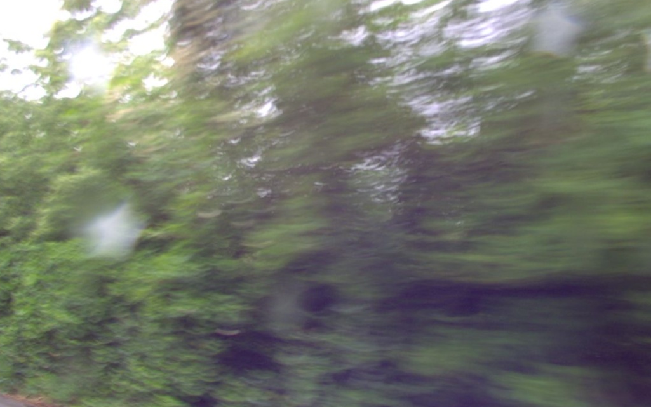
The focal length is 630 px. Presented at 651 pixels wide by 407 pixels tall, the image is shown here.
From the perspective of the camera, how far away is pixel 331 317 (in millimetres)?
4959

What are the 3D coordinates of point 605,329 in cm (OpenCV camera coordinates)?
(137, 60, 301)

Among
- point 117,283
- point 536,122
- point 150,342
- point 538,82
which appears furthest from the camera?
point 117,283

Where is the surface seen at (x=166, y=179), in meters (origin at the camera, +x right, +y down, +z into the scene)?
(-1.66, -0.23, 6.74)

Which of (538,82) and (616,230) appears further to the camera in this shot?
(538,82)

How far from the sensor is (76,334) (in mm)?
6828

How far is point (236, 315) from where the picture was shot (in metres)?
4.93

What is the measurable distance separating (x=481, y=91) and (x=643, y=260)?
0.94m

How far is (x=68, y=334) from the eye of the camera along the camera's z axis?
700cm

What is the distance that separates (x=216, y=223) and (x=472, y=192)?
9.41ft

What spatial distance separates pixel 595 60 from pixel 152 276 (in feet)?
14.3

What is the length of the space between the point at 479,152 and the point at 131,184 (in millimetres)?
4682

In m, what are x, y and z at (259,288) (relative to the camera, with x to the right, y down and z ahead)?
(-0.50, 0.64, 4.85)

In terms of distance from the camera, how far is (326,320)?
4.99m

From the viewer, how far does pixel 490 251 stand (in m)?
3.08

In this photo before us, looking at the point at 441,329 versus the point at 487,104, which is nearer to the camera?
the point at 487,104

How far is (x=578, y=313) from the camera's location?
290 cm

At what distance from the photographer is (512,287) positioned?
3361 mm

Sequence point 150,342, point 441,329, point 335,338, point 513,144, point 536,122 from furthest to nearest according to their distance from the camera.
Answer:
point 150,342 → point 335,338 → point 441,329 → point 513,144 → point 536,122

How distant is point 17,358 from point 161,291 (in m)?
3.52

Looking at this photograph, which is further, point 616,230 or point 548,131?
point 548,131

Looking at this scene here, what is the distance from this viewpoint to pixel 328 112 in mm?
3320

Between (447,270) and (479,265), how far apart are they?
240mm
